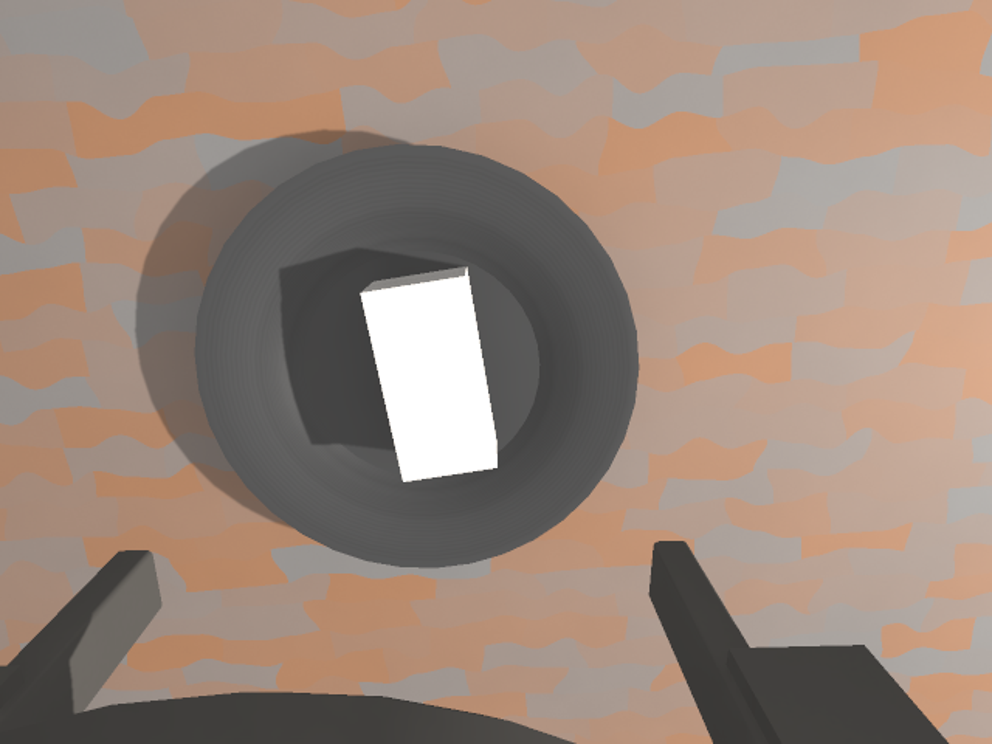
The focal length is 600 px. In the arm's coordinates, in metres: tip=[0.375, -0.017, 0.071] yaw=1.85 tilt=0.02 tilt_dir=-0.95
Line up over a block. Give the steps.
Block: pixel (431, 372)
Spot straight below the gripper: (448, 367)
Offset right in the picture ≈ -0.005 m
Offset up in the picture ≈ -0.002 m
Picture right, in the arm's axes = (cos(yaw), sin(yaw)) = (cos(1.85), sin(1.85)) = (-0.276, 0.961)
Picture up, in the arm's axes = (-sin(yaw), cos(yaw)) = (-0.961, -0.276)
Move = offset right * picture right + offset up * picture up = -0.005 * (-0.276, 0.961) + (-0.002) * (-0.961, -0.276) = (0.003, -0.004) m
Goal = tip + move = (0.375, -0.017) + (0.003, -0.004) = (0.378, -0.021) m
Distance to move = sqrt(0.003^2 + (-0.004)^2) = 0.005 m
Lined up before moving (within 0.02 m)? 0.005 < 0.02, so yes
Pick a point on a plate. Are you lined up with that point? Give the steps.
Plate: pixel (324, 378)
Spot straight below the gripper: (448, 367)
Offset right in the picture ≈ -0.046 m
Offset up in the picture ≈ -0.011 m
Picture right, in the arm's axes = (cos(yaw), sin(yaw)) = (cos(1.85), sin(1.85)) = (-0.276, 0.961)
Picture up, in the arm's axes = (-sin(yaw), cos(yaw)) = (-0.961, -0.276)
Move = offset right * picture right + offset up * picture up = -0.046 * (-0.276, 0.961) + (-0.011) * (-0.961, -0.276) = (0.023, -0.041) m
Goal = tip + move = (0.375, -0.017) + (0.023, -0.041) = (0.398, -0.058) m
Distance to move = sqrt(0.023^2 + (-0.041)^2) = 0.047 m
Lined up (within 0.02 m)? 0.047 >= 0.02, so no
